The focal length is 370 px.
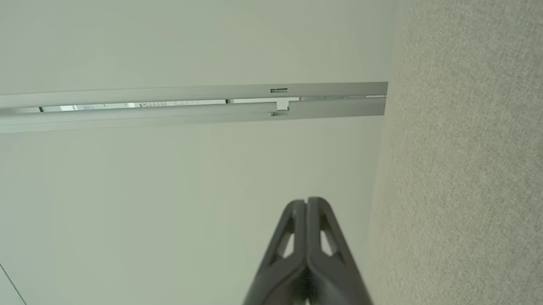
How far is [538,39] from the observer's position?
0.176 m

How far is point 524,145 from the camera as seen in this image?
186 mm

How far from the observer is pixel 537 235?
17.5 cm

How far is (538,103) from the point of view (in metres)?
0.176

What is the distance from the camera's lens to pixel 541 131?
174mm

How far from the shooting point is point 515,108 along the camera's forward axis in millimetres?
194

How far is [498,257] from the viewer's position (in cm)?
20.8

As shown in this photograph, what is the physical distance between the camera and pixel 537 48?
0.581 feet

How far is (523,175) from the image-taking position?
0.613 feet
